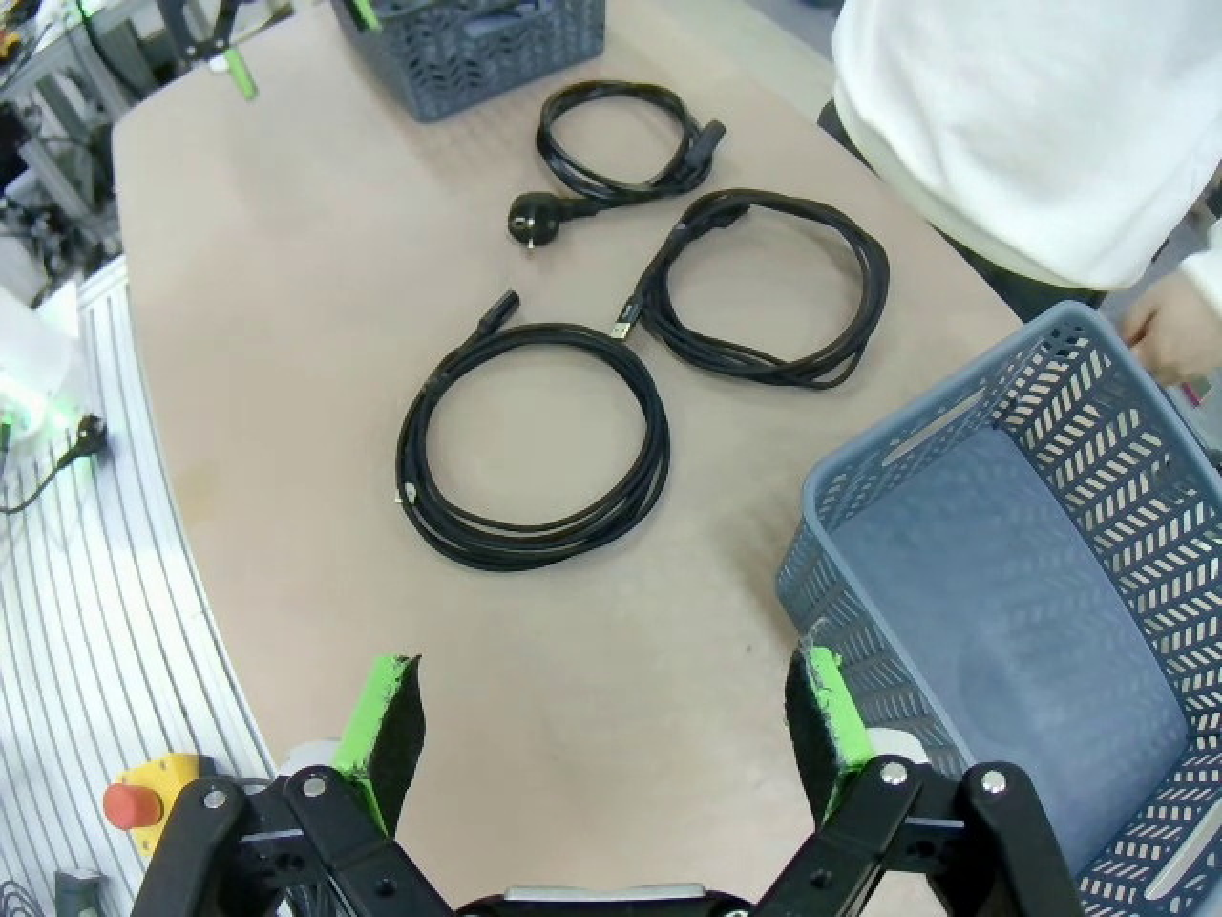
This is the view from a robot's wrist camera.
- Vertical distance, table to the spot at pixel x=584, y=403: 0 millimeters
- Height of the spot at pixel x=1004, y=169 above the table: 82 millimeters
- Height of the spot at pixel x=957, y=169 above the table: 60 millimeters
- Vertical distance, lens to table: 384 millimeters
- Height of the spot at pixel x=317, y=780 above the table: 287 millimeters
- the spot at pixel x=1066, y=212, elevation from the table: 81 millimeters
